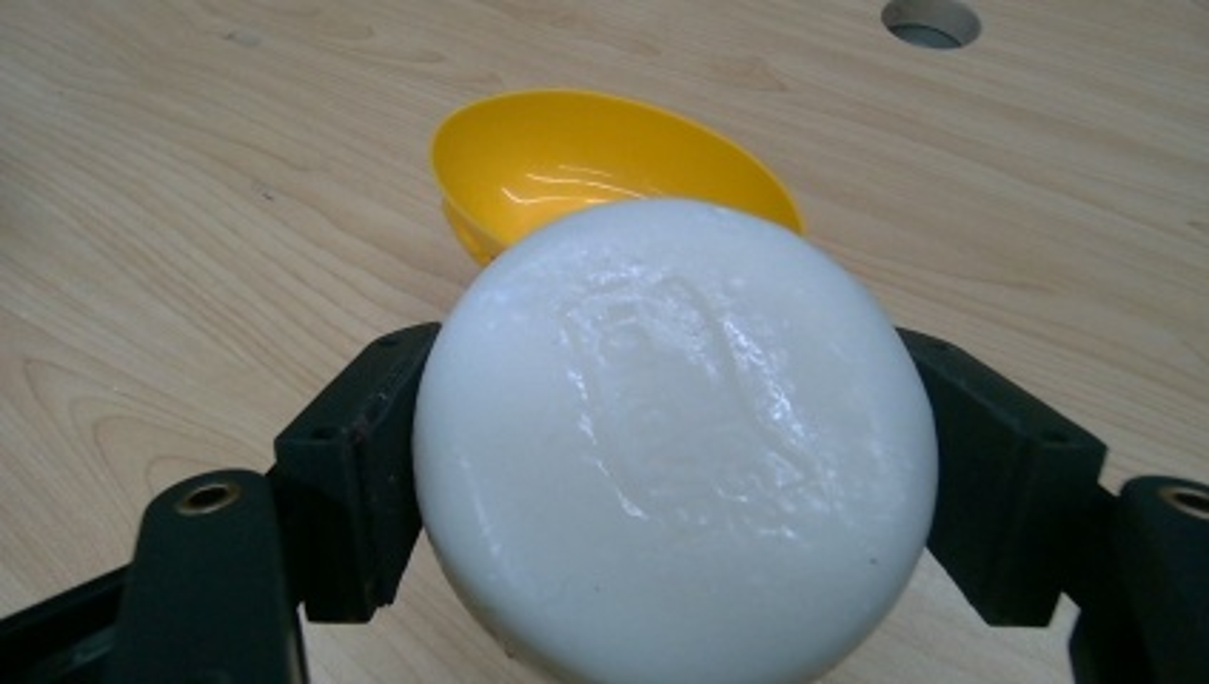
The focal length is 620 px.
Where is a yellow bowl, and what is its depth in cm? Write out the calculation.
Location: (543, 152)
Opposite edges: (439, 182), (749, 154)
Size in pixels = sqrt((749 - 439)^2 + (182 - 154)^2) = 311 px
Real size ≈ 10.1 cm
Distance from the camera = focal length * real size / size in pixels = 620 * 10.1 / 311 = 20.1 cm
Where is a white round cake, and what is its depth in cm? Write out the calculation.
Location: (674, 437)
Opposite edges: (414, 441), (933, 441)
Size in pixels = 933 - 414 = 519 px
Real size ≈ 5.5 cm
Distance from the camera = focal length * real size / size in pixels = 620 * 5.5 / 519 = 6.6 cm
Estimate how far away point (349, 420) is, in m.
0.07
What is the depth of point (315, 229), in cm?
26.1
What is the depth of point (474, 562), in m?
0.06
